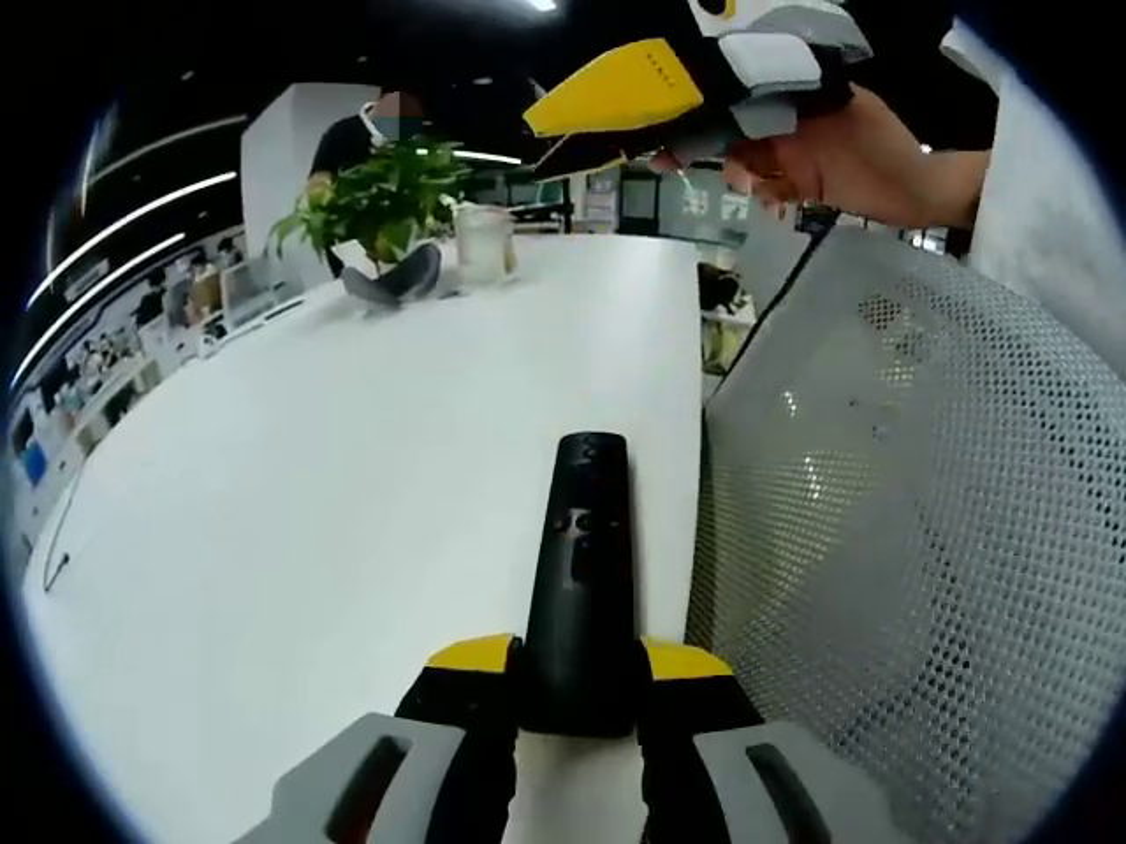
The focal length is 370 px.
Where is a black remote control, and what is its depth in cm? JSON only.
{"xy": [576, 669], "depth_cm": 9.9}
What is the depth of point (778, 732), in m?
0.049
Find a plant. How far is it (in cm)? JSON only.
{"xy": [393, 201], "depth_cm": 44.0}
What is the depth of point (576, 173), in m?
0.154
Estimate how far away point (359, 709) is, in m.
0.095
